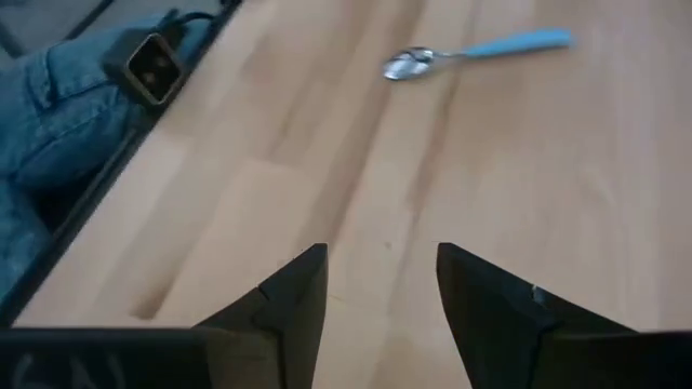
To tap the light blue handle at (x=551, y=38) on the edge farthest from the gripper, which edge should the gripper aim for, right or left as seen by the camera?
right
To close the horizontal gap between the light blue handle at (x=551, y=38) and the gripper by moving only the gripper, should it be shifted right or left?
right
